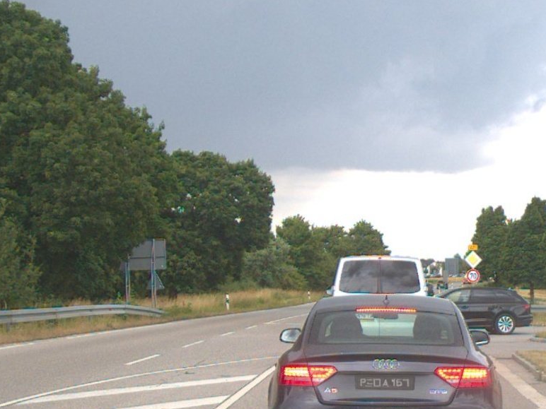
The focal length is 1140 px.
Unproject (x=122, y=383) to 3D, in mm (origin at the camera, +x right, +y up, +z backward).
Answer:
(-2218, -2543, -17235)

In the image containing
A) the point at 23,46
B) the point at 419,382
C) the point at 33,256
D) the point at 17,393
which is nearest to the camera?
the point at 419,382

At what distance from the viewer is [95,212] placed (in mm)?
43968

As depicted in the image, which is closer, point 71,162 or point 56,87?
point 71,162

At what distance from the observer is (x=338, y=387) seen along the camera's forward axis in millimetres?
8014

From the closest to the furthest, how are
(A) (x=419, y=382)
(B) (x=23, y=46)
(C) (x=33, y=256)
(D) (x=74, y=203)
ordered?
(A) (x=419, y=382) < (C) (x=33, y=256) < (D) (x=74, y=203) < (B) (x=23, y=46)

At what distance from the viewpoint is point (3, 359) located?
2251 cm

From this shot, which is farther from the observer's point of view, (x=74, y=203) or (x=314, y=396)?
(x=74, y=203)

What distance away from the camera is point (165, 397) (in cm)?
1512

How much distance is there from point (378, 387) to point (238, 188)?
70233 millimetres

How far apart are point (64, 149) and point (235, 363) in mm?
23069

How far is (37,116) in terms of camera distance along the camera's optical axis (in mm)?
44624

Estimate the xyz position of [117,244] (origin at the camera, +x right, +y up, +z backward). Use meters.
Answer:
(-6.45, -1.66, -49.14)

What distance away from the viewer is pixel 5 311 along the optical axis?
115 feet

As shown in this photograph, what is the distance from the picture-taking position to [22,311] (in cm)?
3597

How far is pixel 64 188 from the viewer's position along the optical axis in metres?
43.1

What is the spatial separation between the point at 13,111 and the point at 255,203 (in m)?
35.2

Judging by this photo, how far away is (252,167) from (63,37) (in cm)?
3172

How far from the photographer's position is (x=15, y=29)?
154 ft

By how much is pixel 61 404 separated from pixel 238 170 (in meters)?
65.7

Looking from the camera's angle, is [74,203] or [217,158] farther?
[217,158]

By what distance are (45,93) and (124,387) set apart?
30459 millimetres

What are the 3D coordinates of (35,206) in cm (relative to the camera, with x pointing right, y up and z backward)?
(-876, -11, -4409)
